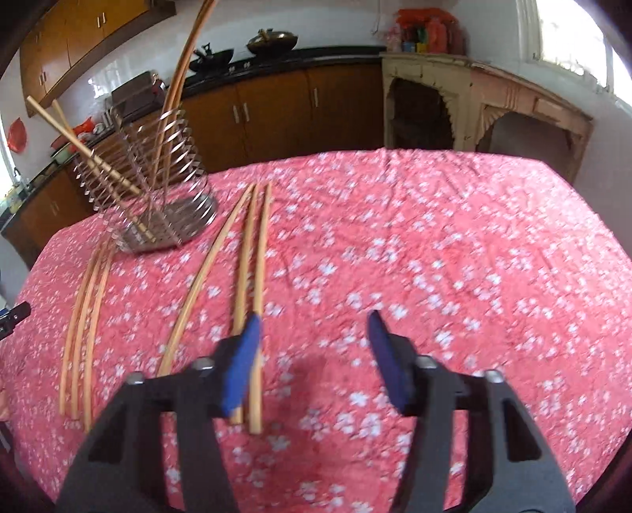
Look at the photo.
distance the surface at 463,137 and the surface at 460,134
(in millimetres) That's roughly 18 mm.
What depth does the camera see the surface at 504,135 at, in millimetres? Looks like 1016 mm.
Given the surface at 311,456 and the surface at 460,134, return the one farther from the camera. The surface at 460,134, it's more distant.
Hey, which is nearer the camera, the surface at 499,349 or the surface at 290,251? Should be the surface at 499,349.
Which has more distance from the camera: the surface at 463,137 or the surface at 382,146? It would be the surface at 382,146.
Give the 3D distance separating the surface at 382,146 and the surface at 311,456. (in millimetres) The distance is about 1496 mm.
